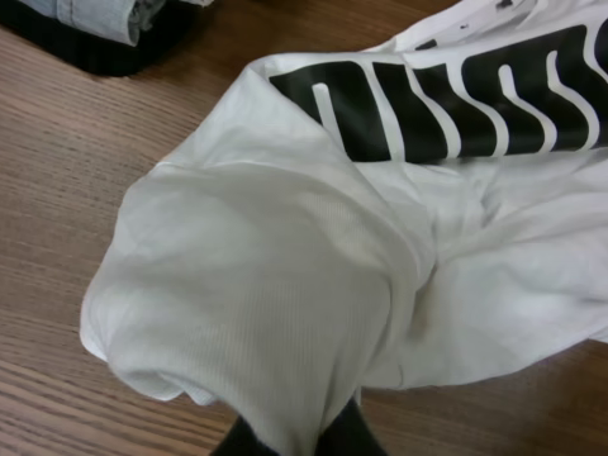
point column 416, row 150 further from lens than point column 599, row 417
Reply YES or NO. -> NO.
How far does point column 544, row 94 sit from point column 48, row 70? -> 268 millimetres.
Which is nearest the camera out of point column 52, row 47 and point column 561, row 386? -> Point column 52, row 47.
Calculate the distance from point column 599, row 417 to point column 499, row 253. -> 139 millimetres.
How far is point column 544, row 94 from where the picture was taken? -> 224 millimetres.
